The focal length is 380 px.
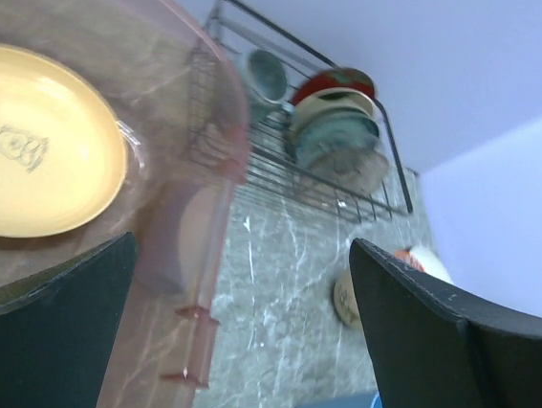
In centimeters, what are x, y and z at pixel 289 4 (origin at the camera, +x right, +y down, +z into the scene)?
(2.7, -29.8, 55.4)

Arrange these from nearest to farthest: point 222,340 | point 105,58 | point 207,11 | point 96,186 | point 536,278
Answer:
point 96,186, point 222,340, point 105,58, point 207,11, point 536,278

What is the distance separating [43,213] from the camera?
34.3 centimetres

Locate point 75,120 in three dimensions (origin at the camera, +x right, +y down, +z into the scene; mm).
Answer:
(-214, -92, 398)

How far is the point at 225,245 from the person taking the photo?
0.490 metres

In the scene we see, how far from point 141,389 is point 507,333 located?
371 millimetres

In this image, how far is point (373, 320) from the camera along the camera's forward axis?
0.120m

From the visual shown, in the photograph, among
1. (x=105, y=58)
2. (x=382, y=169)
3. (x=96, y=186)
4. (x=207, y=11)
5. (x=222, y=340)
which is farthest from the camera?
(x=382, y=169)

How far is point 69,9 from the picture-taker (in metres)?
0.464

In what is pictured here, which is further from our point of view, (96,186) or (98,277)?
(96,186)

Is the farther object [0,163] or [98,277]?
[0,163]

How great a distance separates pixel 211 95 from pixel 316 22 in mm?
290

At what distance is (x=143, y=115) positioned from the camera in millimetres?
481

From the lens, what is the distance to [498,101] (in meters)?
0.798

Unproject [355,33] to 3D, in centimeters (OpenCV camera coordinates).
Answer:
(13.7, -27.9, 61.2)

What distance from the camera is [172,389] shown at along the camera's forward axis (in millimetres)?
219

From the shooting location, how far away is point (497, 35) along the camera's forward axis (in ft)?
2.103

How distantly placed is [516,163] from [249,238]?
71.8cm

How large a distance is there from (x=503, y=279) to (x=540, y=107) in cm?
38.5

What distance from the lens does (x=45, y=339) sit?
8.7 centimetres

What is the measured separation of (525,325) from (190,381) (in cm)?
20.3

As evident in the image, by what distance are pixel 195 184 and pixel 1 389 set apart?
289 mm

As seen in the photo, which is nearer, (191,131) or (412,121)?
(191,131)
